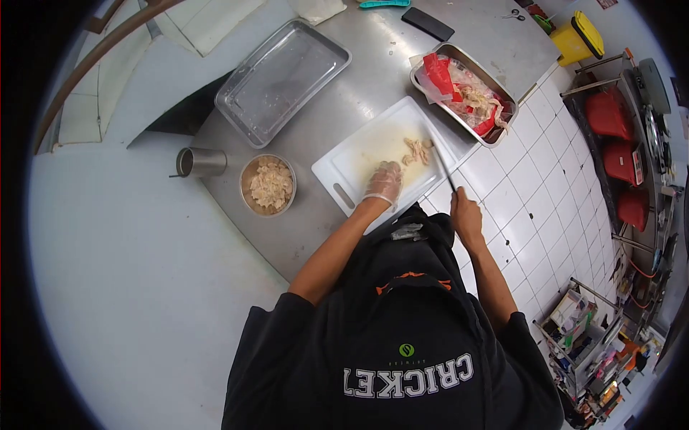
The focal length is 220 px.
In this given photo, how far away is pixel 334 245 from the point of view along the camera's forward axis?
42.6 cm

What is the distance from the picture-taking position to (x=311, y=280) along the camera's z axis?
36.8cm

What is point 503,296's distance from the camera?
0.379 meters

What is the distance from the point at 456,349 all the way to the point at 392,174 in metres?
0.406

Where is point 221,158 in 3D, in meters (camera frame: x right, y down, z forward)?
(-0.471, -0.180, 0.591)

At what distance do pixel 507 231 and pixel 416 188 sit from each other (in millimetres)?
1338

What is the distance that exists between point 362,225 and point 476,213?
11.25 inches

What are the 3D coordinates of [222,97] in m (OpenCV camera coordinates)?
(-0.462, -0.374, 0.525)

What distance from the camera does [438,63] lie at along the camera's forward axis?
473 mm

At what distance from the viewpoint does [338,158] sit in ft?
1.918

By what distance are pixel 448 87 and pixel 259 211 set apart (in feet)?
2.041

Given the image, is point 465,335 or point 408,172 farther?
point 408,172

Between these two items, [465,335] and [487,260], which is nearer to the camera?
[465,335]

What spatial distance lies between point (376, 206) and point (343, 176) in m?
0.160

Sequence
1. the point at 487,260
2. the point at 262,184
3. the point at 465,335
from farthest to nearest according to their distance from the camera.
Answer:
the point at 262,184 > the point at 487,260 > the point at 465,335

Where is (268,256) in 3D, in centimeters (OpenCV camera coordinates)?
(-31.9, 14.4, 66.7)

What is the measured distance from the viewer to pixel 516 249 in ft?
4.942

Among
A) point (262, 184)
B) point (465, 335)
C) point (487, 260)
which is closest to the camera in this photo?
point (465, 335)

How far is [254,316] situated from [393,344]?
0.253 m

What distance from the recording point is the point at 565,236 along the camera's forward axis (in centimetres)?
145.0

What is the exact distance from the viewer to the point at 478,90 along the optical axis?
1.701 ft

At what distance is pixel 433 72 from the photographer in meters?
0.474

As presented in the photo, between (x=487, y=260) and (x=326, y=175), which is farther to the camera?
(x=326, y=175)
